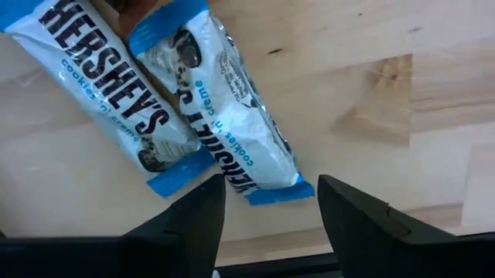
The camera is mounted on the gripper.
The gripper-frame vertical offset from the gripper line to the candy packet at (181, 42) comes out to 0.058 m up.
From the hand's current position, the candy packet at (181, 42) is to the left.
